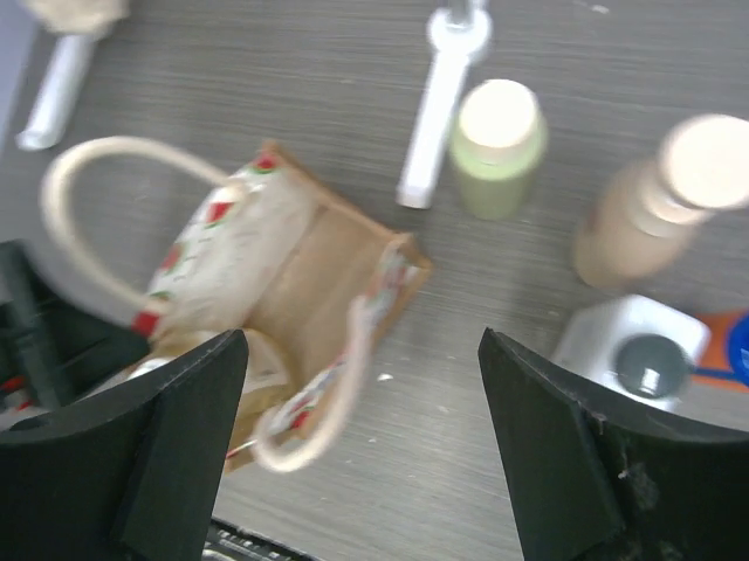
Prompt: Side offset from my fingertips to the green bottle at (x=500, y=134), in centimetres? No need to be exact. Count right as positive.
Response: 9

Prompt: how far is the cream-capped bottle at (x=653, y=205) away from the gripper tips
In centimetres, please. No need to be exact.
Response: 21

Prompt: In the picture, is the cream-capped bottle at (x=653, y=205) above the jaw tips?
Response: yes

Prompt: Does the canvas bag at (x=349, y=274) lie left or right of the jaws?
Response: left

